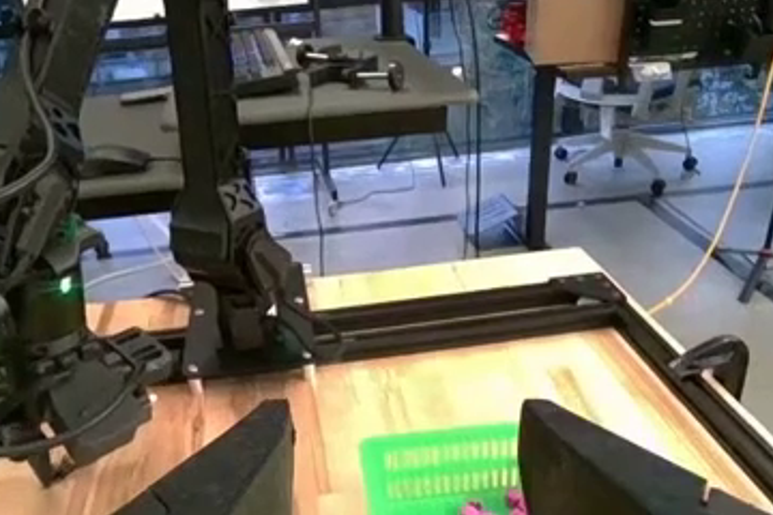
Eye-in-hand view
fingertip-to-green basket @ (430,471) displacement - Right 46 mm, down 229 mm and forward 331 mm.
